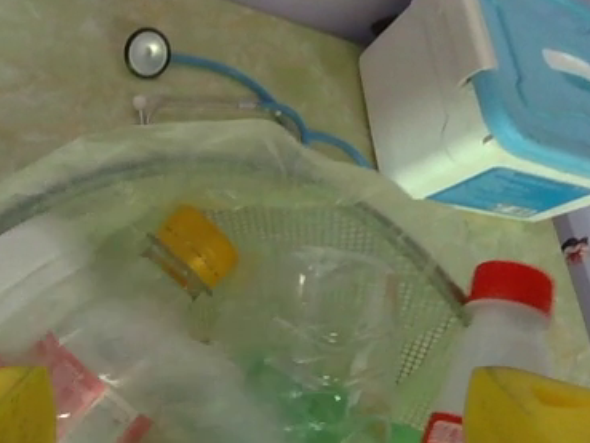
yellow-capped bottle position in the image ... column 195, row 245
